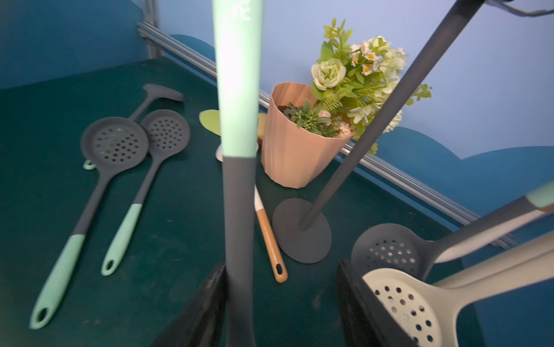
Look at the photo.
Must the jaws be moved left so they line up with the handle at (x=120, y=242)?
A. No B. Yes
B
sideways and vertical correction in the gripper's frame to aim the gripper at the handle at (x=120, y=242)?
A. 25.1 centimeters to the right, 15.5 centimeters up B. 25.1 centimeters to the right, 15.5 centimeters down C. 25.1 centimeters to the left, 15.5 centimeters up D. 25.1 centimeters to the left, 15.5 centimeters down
D
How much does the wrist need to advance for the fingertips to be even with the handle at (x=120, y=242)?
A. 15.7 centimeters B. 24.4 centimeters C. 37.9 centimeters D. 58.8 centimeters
A
